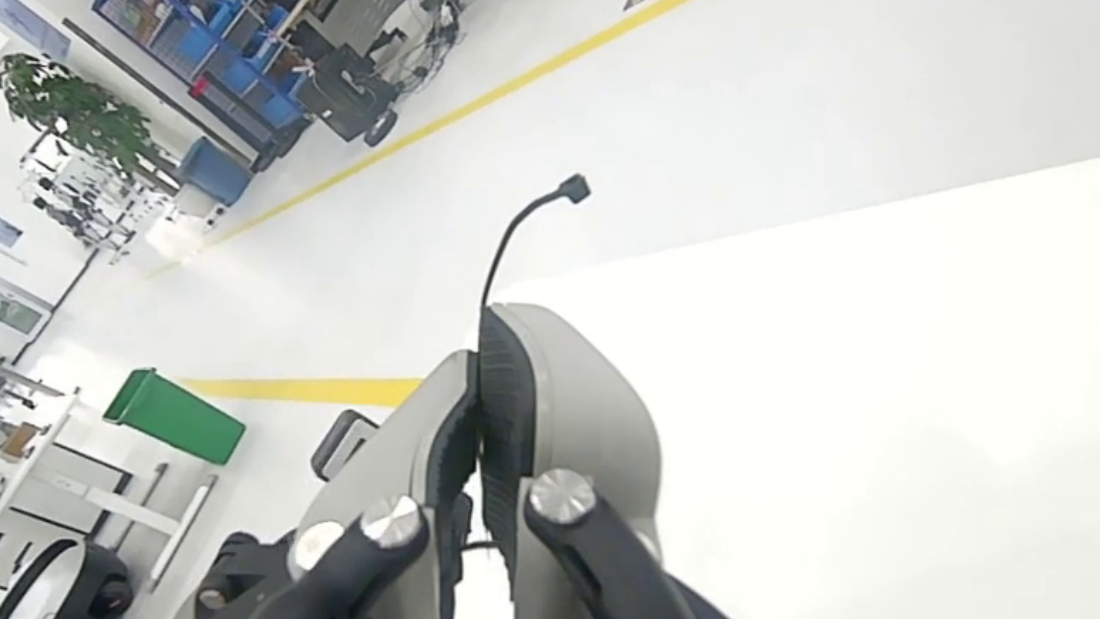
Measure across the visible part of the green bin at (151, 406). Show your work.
Physical size ≈ 49.3 cm
Edge pixels: (122, 390), (232, 451)
Apparent size = √((232 - 122)² + (451 - 390)²) = 126 px
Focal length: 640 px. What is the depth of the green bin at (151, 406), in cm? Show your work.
Depth = focal length · physical size / apparent size = 640 · 49.3 / 126 = 250.4 cm
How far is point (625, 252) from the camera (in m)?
1.622
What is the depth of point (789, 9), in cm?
168.0
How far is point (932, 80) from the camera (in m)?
1.251
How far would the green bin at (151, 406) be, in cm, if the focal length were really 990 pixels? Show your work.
Depth = focal length · physical size / apparent size = 990 · 49.3 / 126 = 387.4 cm
